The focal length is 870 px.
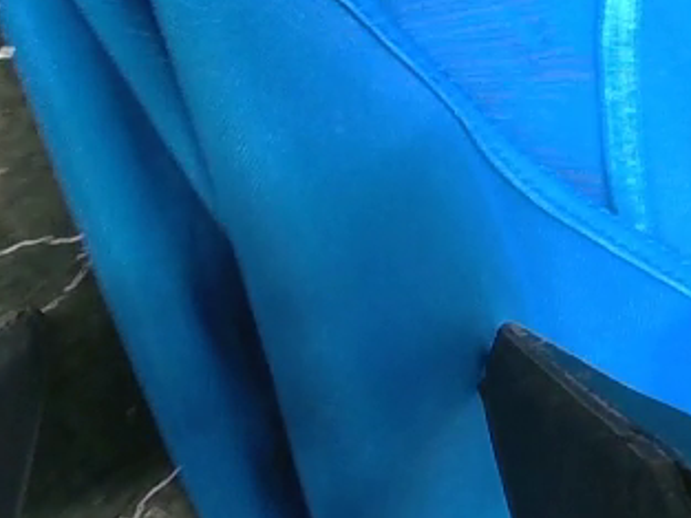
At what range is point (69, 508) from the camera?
0.530 feet

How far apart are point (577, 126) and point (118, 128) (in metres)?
0.105

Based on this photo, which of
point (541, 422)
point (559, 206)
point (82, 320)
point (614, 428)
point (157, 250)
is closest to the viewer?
point (614, 428)

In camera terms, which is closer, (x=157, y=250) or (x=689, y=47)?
(x=157, y=250)

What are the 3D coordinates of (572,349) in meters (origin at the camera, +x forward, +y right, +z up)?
(0.188, 0.047, -0.019)

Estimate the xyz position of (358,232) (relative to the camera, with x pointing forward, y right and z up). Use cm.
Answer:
(15.1, 0.2, 0.5)

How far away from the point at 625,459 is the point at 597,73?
123mm

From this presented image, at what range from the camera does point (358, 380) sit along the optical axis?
15.0cm

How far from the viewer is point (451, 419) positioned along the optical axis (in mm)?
160

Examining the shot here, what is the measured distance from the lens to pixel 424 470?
0.517 feet

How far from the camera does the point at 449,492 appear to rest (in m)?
0.160

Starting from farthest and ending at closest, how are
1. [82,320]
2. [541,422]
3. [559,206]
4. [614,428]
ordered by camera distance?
1. [559,206]
2. [82,320]
3. [541,422]
4. [614,428]

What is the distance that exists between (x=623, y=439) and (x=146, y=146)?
0.275 ft

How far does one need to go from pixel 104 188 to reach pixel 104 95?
0.015m

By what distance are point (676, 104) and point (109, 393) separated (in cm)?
14.2

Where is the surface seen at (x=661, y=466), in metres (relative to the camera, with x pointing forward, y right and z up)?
(0.089, 0.031, -0.020)

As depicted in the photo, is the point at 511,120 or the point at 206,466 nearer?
the point at 206,466

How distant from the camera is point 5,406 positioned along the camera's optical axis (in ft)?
0.412

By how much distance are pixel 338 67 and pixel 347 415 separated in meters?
0.060

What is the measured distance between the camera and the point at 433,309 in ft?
0.521

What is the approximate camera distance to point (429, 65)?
0.167 metres

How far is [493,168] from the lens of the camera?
178mm

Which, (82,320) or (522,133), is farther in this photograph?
(522,133)
